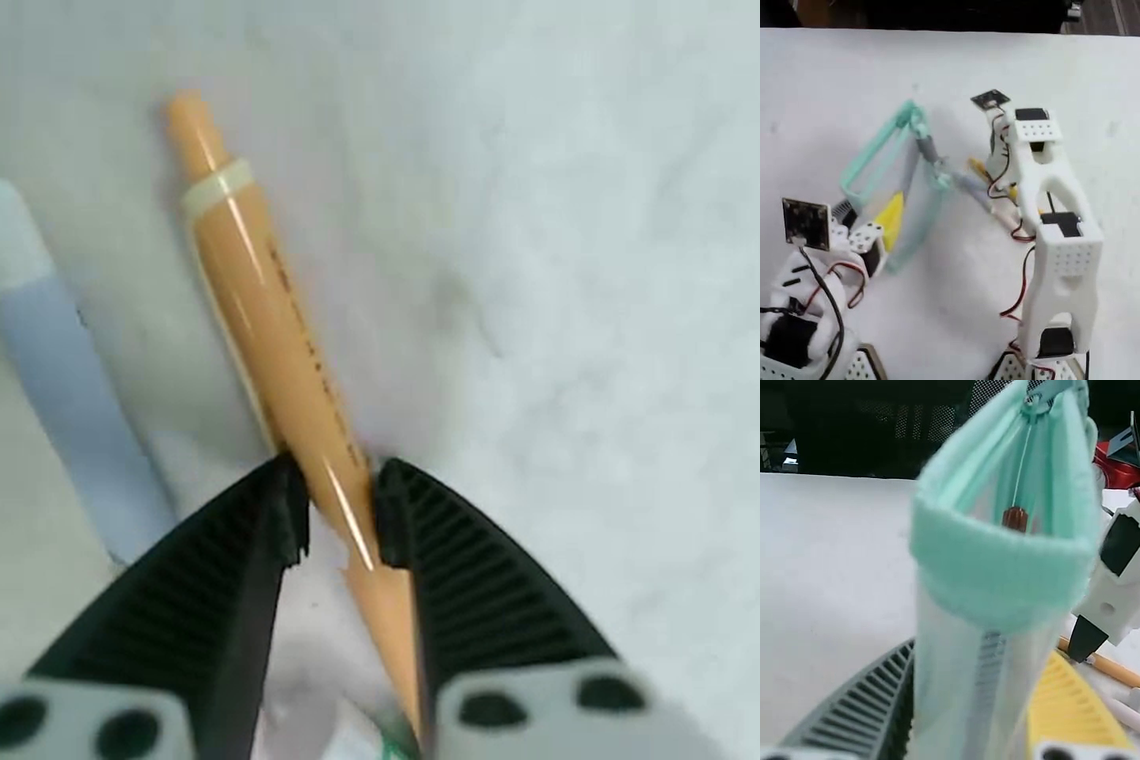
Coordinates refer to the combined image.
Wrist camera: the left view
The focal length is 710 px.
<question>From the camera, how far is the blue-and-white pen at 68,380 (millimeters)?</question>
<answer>roughly 119 millimeters</answer>
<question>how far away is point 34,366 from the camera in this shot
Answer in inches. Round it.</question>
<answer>roughly 5 inches</answer>
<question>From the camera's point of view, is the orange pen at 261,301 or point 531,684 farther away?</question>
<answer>the orange pen at 261,301</answer>
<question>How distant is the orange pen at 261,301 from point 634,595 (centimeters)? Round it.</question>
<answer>roughly 9 centimeters</answer>
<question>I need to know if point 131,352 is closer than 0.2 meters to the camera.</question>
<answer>yes</answer>
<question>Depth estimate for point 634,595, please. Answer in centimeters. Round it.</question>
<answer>roughly 14 centimeters</answer>
